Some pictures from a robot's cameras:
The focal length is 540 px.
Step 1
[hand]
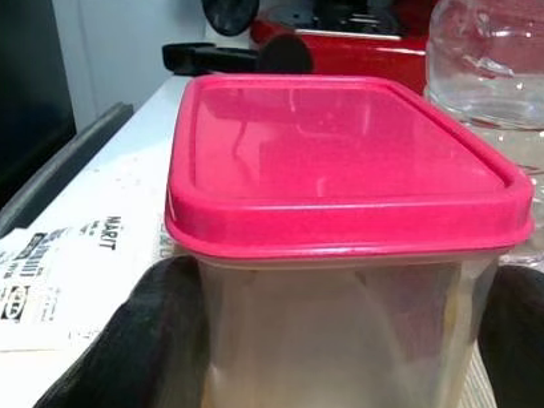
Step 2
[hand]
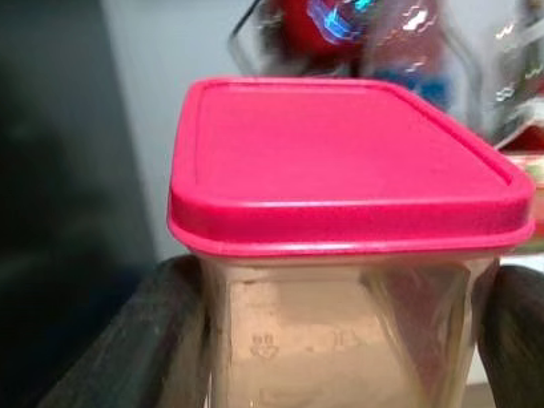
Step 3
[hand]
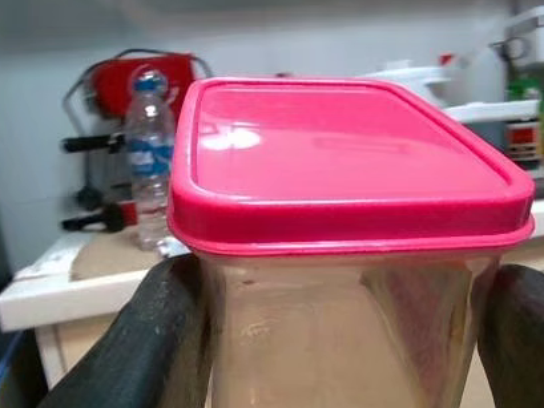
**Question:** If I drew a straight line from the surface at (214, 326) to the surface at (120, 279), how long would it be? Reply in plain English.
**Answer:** Straight-line distance, the surface at (214, 326) to the surface at (120, 279): 0.542 metres.

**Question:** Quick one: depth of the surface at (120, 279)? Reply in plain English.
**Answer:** The range from the camera to the surface at (120, 279) is 0.610 metres.

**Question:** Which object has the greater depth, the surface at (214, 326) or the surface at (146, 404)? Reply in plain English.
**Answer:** In this photo, of the surface at (214, 326) and the surface at (146, 404), the more distant one is the surface at (214, 326).

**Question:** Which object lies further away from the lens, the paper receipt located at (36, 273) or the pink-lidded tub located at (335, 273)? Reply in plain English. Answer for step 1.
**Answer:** Of the paper receipt located at (36, 273) and the pink-lidded tub located at (335, 273), the camera is farther from the paper receipt.

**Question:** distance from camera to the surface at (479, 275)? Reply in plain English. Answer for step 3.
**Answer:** Along the camera's viewing axis, the surface at (479, 275) is 0.091 metres out.

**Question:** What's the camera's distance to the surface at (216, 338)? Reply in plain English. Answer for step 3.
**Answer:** The z-distance from the camera to the surface at (216, 338) is 0.096 metres.

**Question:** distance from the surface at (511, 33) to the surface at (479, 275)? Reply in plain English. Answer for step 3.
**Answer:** As the crow flies, the surface at (511, 33) to the surface at (479, 275) is 1.275 metres.

